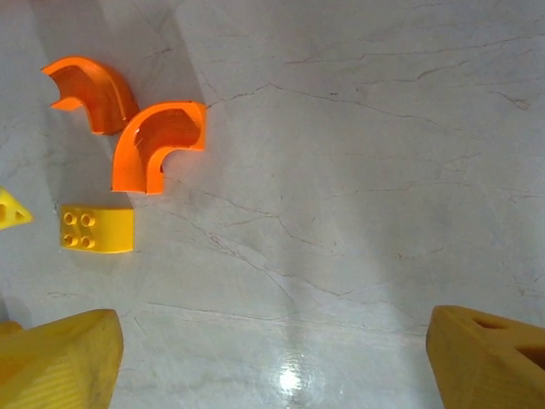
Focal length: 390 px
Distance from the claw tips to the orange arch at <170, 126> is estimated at 199 millimetres.
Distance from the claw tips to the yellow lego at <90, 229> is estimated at 227 millimetres.
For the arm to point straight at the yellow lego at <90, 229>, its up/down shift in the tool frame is 80 millimetres down.
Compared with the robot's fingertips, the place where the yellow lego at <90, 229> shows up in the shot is higher.
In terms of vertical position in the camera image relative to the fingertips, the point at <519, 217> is further up.
